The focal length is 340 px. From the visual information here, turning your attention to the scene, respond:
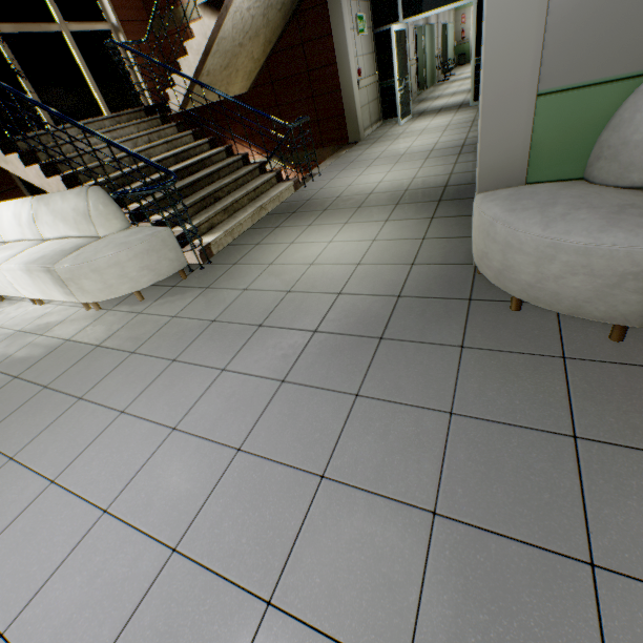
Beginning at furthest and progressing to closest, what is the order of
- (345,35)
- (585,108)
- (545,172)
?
(345,35) → (545,172) → (585,108)

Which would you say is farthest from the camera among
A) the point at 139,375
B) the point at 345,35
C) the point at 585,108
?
the point at 345,35

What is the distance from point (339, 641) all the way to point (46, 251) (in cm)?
439

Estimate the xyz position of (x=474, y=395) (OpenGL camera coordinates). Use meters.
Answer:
(0.79, -0.38, -1.75)

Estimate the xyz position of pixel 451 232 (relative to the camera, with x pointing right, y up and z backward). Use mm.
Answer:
(1247, 855, -3256)

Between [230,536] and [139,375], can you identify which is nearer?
[230,536]

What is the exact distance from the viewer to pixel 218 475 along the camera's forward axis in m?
1.70

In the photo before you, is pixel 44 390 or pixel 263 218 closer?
pixel 44 390

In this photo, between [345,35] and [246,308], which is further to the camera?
[345,35]

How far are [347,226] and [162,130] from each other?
403cm

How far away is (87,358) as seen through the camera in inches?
114

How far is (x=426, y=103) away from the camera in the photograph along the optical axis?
424 inches

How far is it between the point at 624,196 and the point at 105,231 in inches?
173

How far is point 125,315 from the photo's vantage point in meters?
3.40

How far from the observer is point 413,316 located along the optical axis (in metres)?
2.37

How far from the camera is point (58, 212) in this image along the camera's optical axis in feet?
12.6

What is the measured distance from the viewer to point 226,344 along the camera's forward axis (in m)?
2.60

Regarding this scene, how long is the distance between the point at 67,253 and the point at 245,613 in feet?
12.2

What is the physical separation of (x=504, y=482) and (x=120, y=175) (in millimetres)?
5327

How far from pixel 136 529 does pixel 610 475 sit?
2.05 metres

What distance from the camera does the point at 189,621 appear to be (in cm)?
124

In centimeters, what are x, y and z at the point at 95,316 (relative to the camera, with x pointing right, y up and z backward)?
(-241, 5, -354)

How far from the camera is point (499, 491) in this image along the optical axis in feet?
4.49
